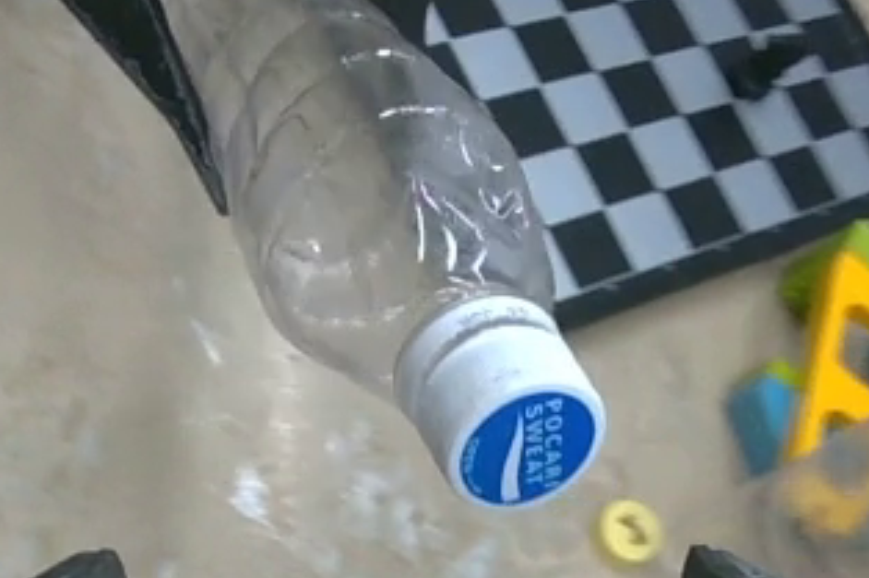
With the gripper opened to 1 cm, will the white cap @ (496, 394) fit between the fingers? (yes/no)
No.
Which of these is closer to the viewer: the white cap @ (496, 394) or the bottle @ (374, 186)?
white cap
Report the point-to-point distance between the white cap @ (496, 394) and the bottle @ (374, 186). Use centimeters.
5.5
